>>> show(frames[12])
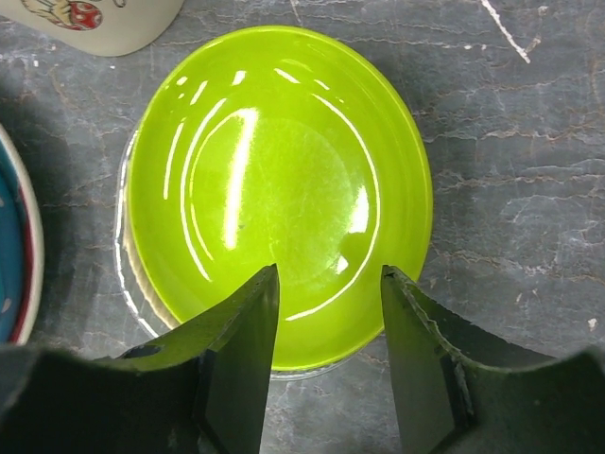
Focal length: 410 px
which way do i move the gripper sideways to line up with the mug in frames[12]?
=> left
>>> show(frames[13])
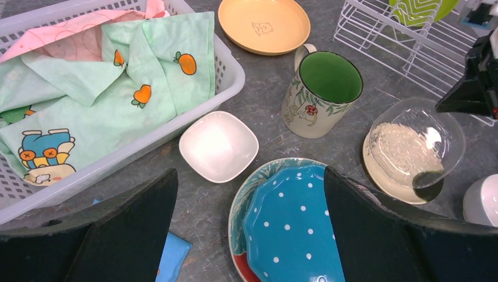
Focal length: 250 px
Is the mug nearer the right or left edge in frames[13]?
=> right
